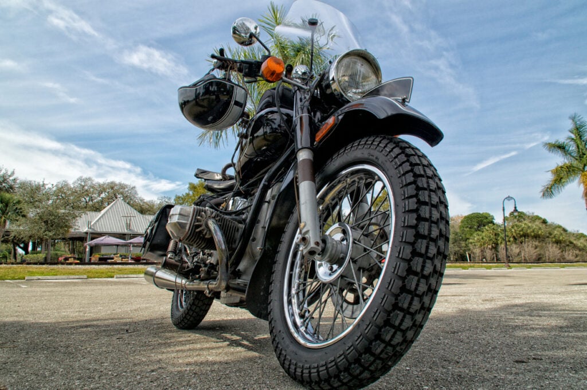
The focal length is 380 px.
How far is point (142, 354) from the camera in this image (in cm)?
209

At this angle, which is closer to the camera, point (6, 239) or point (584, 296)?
point (584, 296)

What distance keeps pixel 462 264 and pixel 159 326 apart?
27174 mm

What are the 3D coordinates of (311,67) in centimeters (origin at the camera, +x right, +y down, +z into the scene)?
(11, -74, 224)

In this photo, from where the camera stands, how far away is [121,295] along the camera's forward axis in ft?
18.5

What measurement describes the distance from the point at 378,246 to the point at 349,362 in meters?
0.48

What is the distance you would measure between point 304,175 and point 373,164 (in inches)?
12.3

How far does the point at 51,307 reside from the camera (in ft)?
13.5

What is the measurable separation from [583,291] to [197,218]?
6.21 m

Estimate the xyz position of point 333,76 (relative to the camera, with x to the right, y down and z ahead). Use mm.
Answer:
(194, -567, 1842)

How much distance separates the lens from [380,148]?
4.99 ft

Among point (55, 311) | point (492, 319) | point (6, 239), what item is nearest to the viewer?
point (492, 319)

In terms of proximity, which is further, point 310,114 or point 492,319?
point 492,319

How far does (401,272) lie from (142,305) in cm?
406

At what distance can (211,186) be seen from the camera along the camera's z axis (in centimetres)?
321

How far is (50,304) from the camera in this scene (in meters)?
4.43

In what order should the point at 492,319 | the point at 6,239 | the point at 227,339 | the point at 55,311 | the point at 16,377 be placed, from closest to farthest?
the point at 16,377
the point at 227,339
the point at 492,319
the point at 55,311
the point at 6,239

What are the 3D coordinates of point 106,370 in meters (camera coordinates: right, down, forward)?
(-0.86, 0.81, 1.78)

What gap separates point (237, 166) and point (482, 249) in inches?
1445

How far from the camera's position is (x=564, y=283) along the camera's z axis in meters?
7.89

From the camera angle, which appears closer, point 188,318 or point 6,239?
point 188,318

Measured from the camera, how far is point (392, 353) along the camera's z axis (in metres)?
1.21

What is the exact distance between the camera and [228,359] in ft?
6.60
